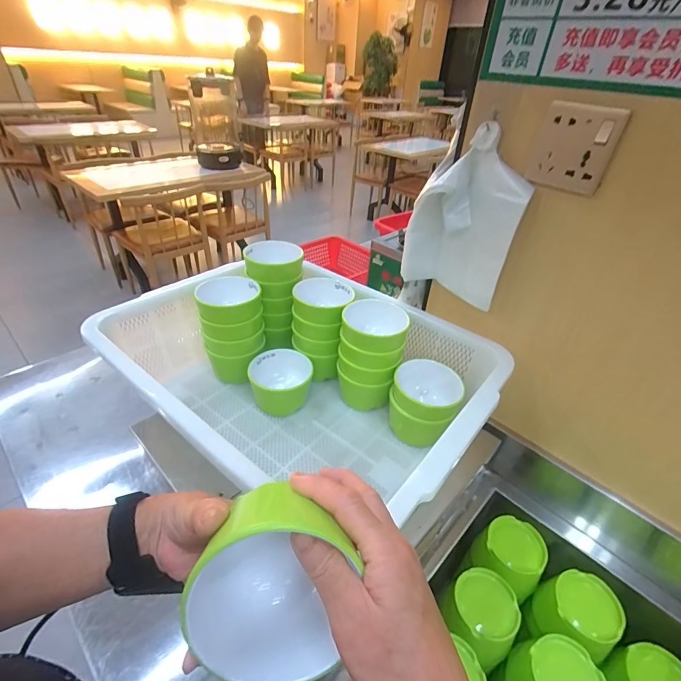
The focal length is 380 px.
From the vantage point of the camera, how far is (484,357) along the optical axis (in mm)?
602

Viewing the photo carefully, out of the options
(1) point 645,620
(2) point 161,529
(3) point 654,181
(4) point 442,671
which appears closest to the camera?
(4) point 442,671

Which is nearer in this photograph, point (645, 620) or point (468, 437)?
point (468, 437)

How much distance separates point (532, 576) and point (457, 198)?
0.574 m

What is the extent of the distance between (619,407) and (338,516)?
19.27 inches

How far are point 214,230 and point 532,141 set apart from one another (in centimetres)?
232.6

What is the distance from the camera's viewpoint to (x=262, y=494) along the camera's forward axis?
0.878 ft

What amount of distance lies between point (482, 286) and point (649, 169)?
0.736 ft

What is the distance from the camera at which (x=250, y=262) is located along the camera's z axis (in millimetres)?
686

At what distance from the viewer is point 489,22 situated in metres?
0.465

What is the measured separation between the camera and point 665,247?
0.435 meters

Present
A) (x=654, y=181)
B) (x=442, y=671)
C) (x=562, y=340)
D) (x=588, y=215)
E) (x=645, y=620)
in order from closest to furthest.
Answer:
(x=442, y=671) → (x=654, y=181) → (x=588, y=215) → (x=562, y=340) → (x=645, y=620)

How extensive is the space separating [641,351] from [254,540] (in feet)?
1.674

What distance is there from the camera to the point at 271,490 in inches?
10.62

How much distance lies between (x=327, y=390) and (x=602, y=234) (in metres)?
0.479

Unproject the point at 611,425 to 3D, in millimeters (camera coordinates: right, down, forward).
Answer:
(391, 122, 554)

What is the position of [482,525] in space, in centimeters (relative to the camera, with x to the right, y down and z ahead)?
(24.8, 32.2, 67.0)

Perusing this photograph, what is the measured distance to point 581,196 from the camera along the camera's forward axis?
18.23 inches

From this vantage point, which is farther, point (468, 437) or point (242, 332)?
point (242, 332)

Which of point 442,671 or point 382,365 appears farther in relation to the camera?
point 382,365

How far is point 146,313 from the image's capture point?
2.123 ft

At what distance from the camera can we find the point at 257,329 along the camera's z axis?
66.8cm

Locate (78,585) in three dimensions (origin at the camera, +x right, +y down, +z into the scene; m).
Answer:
(-0.205, 0.191, 0.300)
